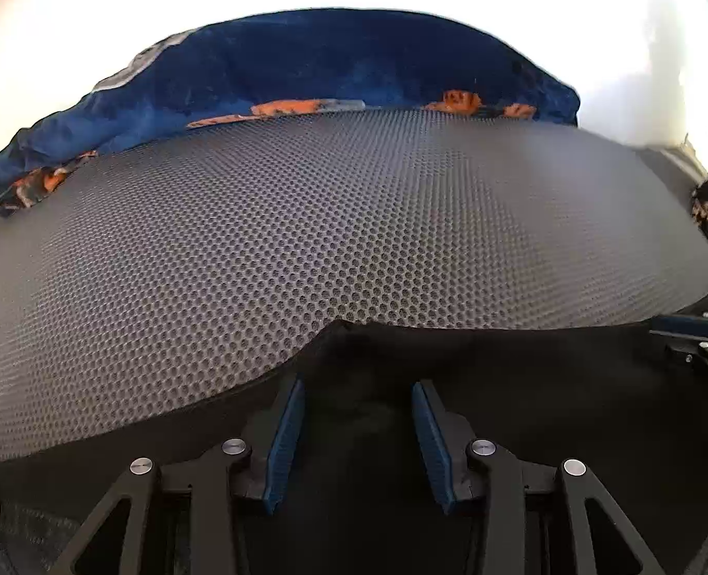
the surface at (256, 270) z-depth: 0.172 meters
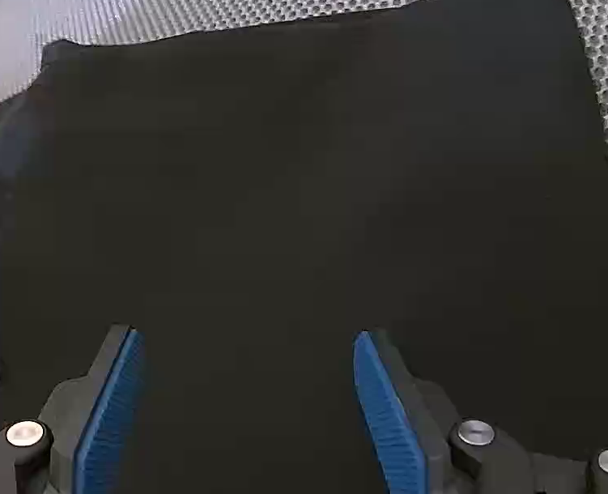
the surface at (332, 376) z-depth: 0.150 meters
